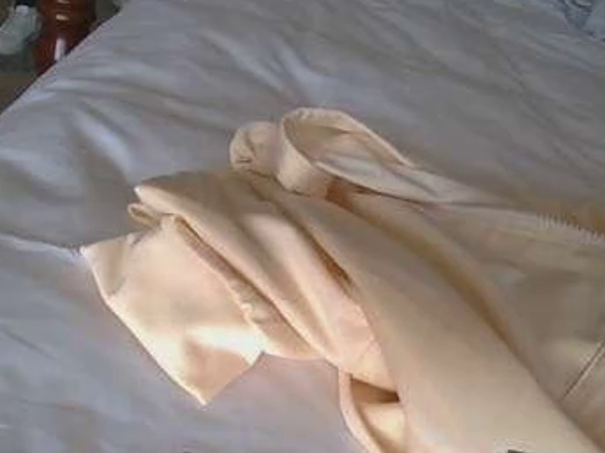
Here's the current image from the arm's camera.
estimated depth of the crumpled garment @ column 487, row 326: 298 mm
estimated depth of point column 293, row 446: 309 mm
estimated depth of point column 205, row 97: 609 mm
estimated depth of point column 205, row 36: 720 mm
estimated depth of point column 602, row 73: 1105 mm
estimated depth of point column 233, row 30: 752 mm
